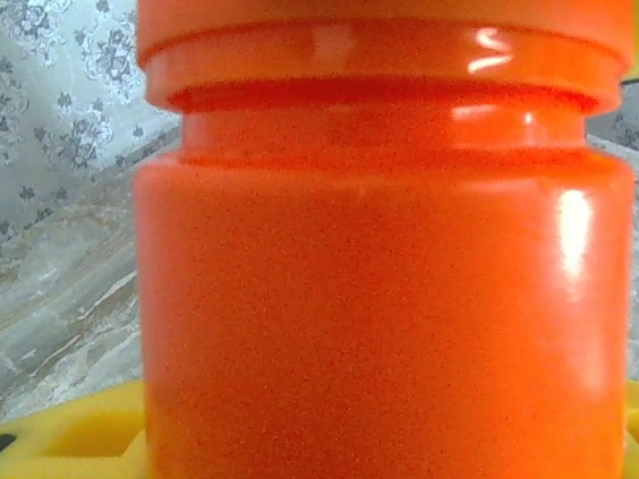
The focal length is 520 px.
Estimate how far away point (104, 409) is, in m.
0.069
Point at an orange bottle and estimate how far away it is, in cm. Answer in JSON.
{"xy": [386, 224], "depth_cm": 4.4}
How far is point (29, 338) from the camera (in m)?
0.358
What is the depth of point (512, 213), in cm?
4.5
